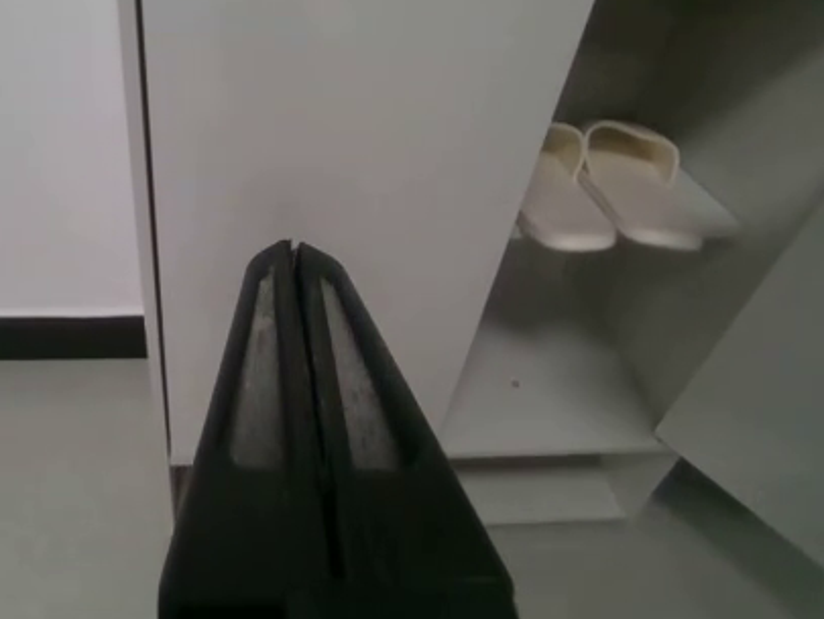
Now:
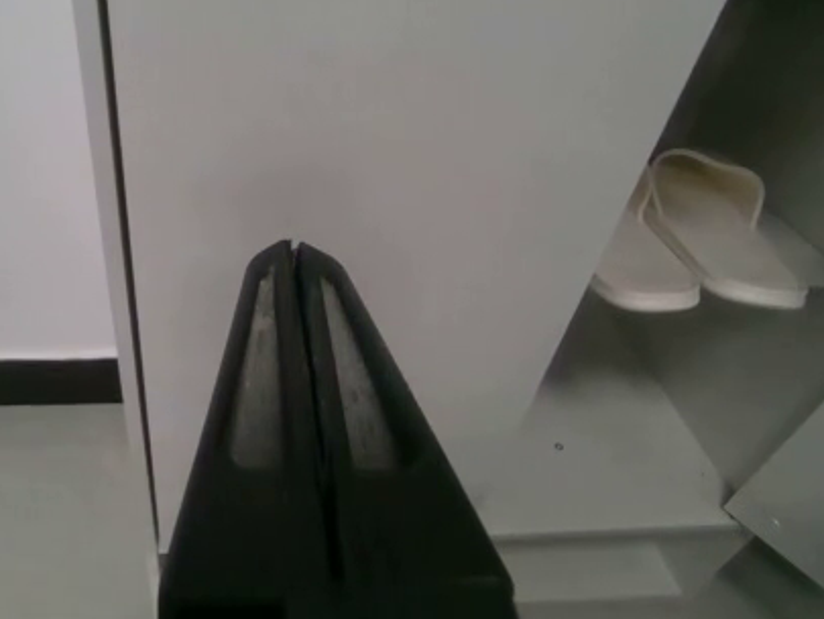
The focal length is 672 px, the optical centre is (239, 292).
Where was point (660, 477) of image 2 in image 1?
[600, 406]
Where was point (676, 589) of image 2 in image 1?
[618, 510]
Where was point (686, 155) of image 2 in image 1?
[613, 127]
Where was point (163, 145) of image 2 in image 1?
[188, 106]
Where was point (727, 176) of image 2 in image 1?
[648, 144]
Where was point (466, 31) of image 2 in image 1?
[411, 21]
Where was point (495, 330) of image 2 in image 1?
[445, 260]
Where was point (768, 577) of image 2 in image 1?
[698, 500]
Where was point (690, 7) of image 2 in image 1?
[574, 3]
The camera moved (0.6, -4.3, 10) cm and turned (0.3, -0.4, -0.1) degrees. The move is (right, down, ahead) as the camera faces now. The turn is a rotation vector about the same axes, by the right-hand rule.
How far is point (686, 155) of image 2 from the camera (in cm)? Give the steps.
In image 1: (613, 127)
Lens distortion: small
Without the rotation = (613, 127) rotated by (-0.3, 0.4, 0.1) degrees = (619, 131)
Disparity in x = 619 − 686 = -67 px
Pixels from centre = 619 − 239 = 380 px
Depth = (focal length × move right − pixels from centre × move ahead) ÷ disparity = (672 × 0.6 − 380 × 10) ÷ (-67) = (403.2 − 3800) ÷ (-67) = -3396.8 ÷ (-67) = 50.7 cm
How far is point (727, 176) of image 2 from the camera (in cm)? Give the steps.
In image 1: (648, 144)
Lens distortion: small
Without the rotation = (648, 144) rotated by (-0.3, 0.4, 0.1) degrees = (654, 148)
Disparity in x = 654 − 727 = -73 px
Pixels from centre = 654 − 239 = 415 px
Depth = (focal length × move right − pixels from centre × move ahead) ÷ disparity = (672 × 0.6 − 415 × 10) ÷ (-73) = (403.2 − 4150) ÷ (-73) = -3746.8 ÷ (-73) = 51.3 cm
